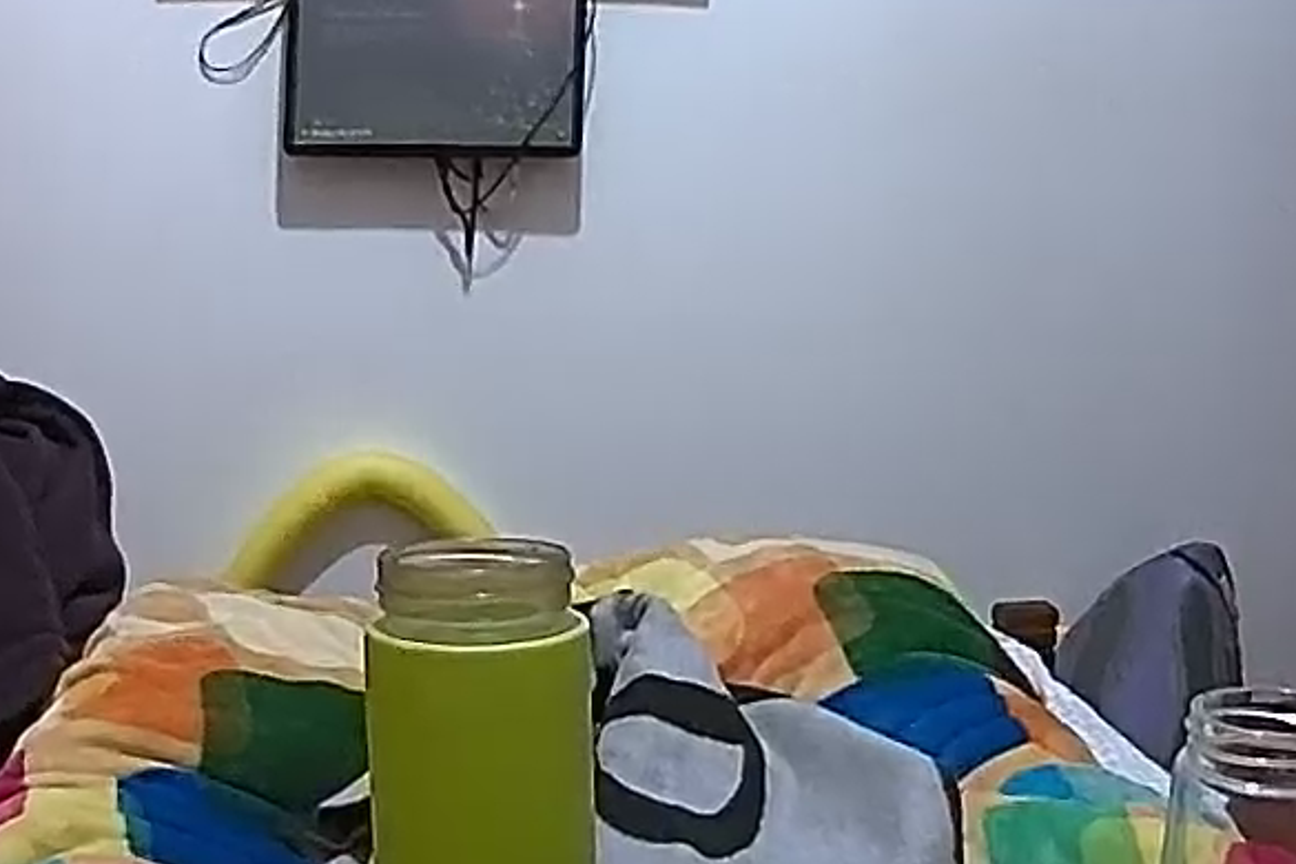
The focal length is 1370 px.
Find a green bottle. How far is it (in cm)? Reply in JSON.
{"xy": [479, 672], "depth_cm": 33.8}
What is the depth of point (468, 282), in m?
1.83
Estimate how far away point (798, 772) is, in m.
0.75
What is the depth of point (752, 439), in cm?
196.6
